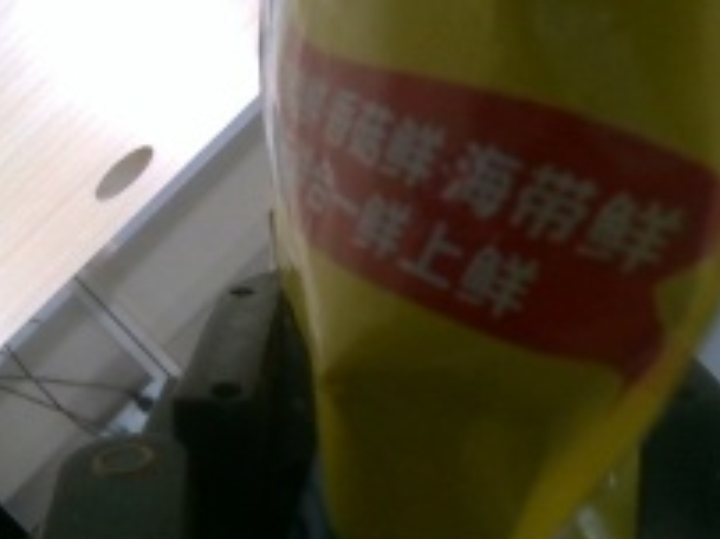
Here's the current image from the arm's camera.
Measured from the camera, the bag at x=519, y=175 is 55 millimetres away.
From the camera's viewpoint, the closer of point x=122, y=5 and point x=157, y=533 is point x=157, y=533.
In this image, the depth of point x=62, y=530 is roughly 62 millimetres.
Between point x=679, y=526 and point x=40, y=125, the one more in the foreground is point x=679, y=526.
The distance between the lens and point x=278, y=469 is 78 millimetres.
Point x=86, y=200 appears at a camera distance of 528 millimetres.
